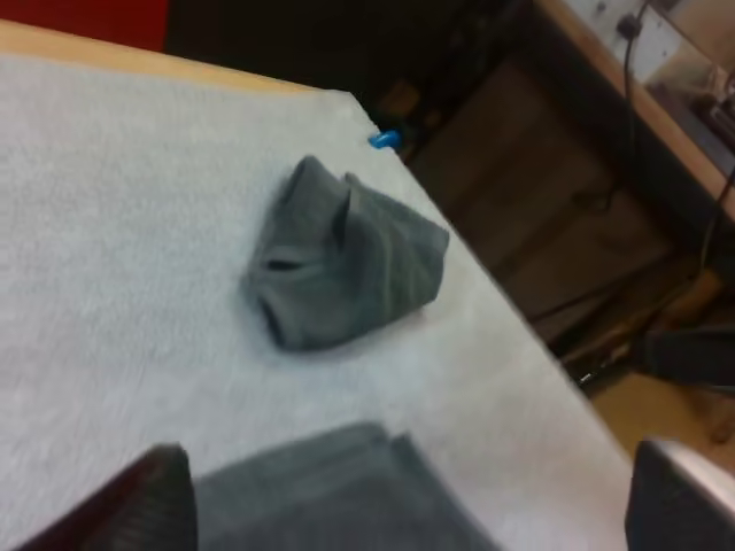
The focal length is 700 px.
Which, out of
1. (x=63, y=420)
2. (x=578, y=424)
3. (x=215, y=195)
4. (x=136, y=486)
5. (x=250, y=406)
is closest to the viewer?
(x=136, y=486)

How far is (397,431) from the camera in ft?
1.301

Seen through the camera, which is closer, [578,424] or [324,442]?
[324,442]

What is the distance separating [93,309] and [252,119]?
224mm

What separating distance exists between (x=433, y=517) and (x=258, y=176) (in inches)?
9.55

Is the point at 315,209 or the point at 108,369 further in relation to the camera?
the point at 315,209

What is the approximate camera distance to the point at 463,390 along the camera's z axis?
1.503 feet

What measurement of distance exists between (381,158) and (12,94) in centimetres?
29.0

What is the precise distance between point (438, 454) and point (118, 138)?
0.848 feet

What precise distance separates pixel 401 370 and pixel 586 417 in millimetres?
180

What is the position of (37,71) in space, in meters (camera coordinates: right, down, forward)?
(-0.194, -0.122, 0.396)

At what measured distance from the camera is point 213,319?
1.193 ft

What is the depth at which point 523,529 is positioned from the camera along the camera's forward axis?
411 mm

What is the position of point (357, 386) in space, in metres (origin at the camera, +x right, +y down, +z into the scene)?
(-0.014, 0.056, 0.400)

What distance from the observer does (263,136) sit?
1.633 ft

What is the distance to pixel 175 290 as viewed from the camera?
0.360 metres

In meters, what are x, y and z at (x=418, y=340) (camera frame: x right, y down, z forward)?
(0.024, 0.035, 0.462)

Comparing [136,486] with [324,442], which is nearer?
[136,486]

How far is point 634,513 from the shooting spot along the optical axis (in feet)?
0.315

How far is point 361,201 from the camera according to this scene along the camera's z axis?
0.477m

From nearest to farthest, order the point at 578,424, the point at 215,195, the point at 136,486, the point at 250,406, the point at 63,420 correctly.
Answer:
the point at 136,486
the point at 63,420
the point at 250,406
the point at 215,195
the point at 578,424

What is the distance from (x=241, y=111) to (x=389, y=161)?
145mm

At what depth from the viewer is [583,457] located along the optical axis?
0.498 m
